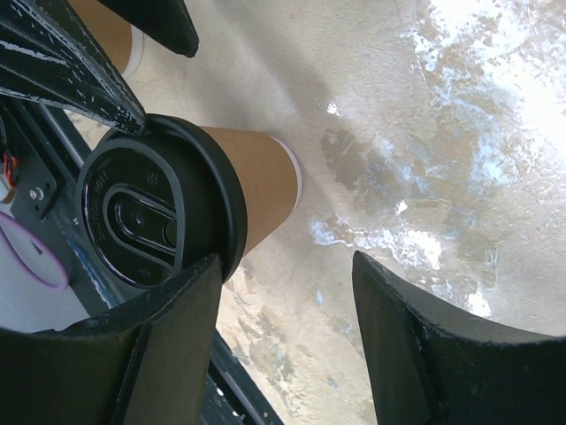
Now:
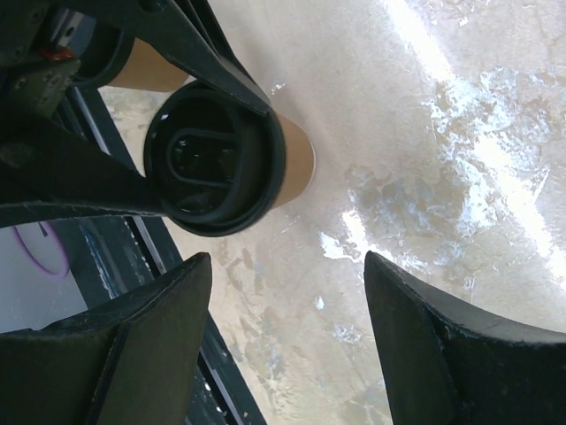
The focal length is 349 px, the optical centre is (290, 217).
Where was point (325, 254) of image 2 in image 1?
[315, 241]
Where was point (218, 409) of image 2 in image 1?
[235, 413]
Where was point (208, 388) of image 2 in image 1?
[220, 393]
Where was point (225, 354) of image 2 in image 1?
[233, 355]
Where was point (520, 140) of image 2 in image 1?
[540, 60]
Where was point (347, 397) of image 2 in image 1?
[364, 396]
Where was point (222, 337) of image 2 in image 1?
[224, 340]
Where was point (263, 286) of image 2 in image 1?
[254, 283]
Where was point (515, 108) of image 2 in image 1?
[528, 16]
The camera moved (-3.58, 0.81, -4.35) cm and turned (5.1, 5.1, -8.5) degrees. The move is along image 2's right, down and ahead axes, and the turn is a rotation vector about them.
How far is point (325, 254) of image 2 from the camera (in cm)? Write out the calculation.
Same point in image 1: (315, 241)
Lens distortion: small
Without the rotation = (315, 241) rotated by (-5.1, -5.1, 8.5) degrees = (278, 273)
Parallax in x = 278 - 325 = -47 px
Pixels from centre = 278 - 290 = -12 px
Depth = (focal length * move right - pixels from centre * move ahead) / parallax = (349 * (-3.58) - (-12) * (-4.35)) / (-47) = (-1249.42 - 52.2) / (-47) = -1301.62 / (-47) = 27.7 cm
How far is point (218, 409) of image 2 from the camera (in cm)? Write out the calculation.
Same point in image 1: (235, 413)
Lens distortion: small
Without the rotation = (235, 413) rotated by (-5.1, -5.1, 8.5) degrees = (165, 447)
Parallax in x = 165 - 218 = -53 px
Pixels from centre = 165 - 290 = -125 px
Depth = (focal length * move right - pixels from centre * move ahead) / parallax = (349 * (-3.58) - (-125) * (-4.35)) / (-53) = (-1249.42 - 543.75) / (-53) = -1793.17 / (-53) = 33.8 cm
